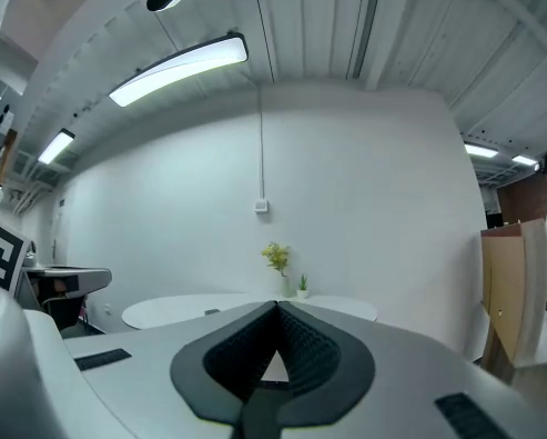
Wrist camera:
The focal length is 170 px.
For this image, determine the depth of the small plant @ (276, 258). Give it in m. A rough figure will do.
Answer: approx. 1.0 meters
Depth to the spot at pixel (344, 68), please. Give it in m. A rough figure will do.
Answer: approx. 1.2 meters
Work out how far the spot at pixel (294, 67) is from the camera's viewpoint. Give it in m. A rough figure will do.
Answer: approx. 1.2 meters
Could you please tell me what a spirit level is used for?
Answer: A spirit level is used to check whether a surface is perfectly horizontal or vertical.
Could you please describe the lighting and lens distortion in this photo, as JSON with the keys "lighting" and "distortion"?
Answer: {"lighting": "bright indoor light from ceiling fixtures", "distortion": "strong wide-angle curving"}
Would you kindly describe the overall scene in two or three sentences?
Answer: This is a wide-angle view of an indoor room with a plain white wall and long lights on a ribbed white ceiling. Two plants stand on a white table by the wall, and a brown cardboard-like object is at the right. Dark gripper parts and a pale surface fill the foreground.
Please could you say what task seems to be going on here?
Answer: No clear task can be made out, as the gripper doesn't appear to be holding anything.
